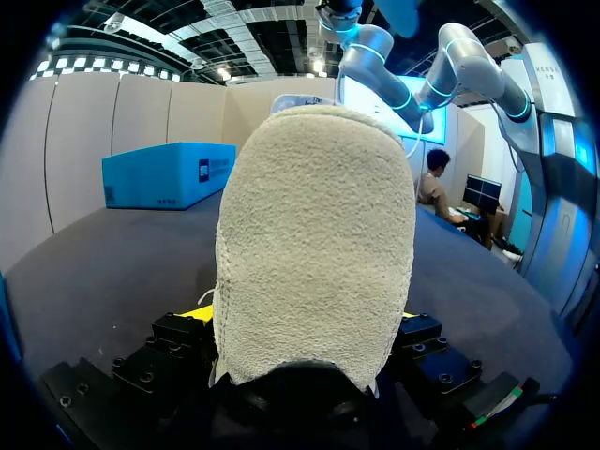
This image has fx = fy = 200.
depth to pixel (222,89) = 6.8 feet
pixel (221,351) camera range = 0.2 feet
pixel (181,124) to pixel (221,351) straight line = 8.7 feet
